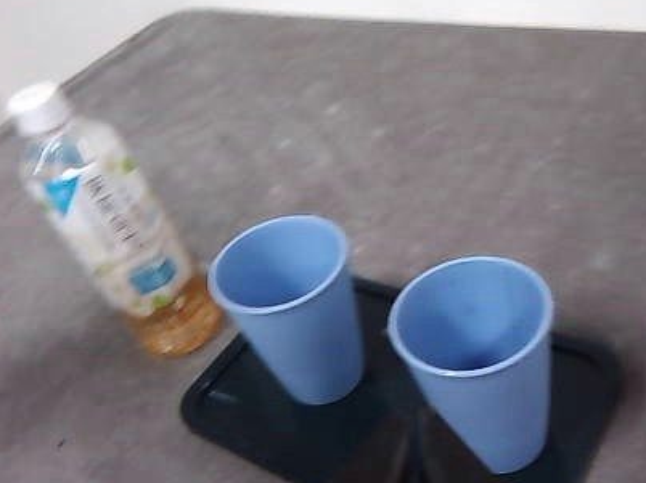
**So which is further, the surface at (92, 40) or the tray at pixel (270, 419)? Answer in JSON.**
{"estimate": "surface at (92, 40)"}

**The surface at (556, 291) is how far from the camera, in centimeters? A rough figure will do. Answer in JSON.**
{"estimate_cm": 49}

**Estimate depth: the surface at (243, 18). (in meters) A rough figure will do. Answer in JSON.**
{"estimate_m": 1.01}

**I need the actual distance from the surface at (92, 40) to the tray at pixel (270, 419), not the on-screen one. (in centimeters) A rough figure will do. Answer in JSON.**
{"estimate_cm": 98}

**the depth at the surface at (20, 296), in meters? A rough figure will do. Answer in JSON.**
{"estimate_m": 0.66}

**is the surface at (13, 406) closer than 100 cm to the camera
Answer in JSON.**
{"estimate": true}

